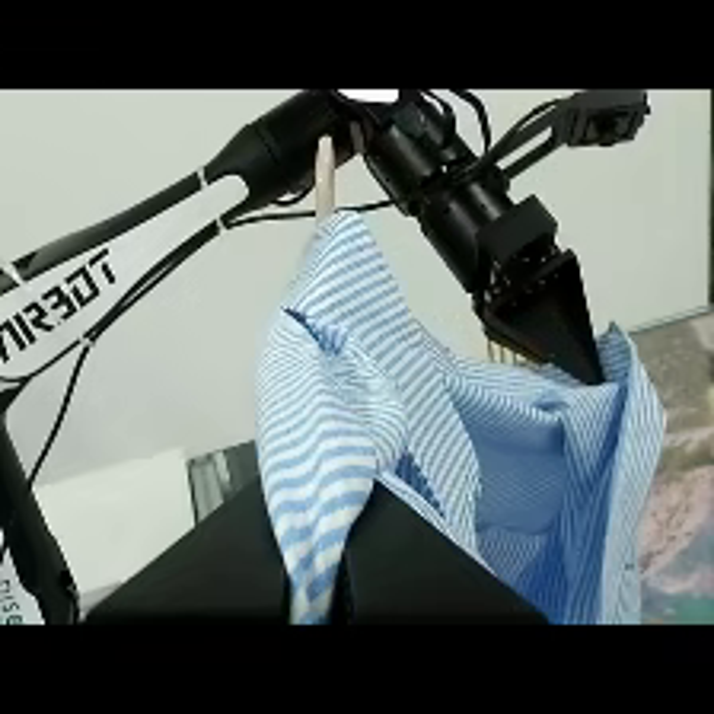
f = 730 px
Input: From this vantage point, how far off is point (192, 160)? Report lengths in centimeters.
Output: around 103.4 cm
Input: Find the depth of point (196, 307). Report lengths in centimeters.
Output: around 116.7 cm
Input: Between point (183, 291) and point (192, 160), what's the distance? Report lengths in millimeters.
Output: around 209 mm
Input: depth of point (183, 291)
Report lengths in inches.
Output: around 45.4 in
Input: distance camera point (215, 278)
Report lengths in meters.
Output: around 1.157 m
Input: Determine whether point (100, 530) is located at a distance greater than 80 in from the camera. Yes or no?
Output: no
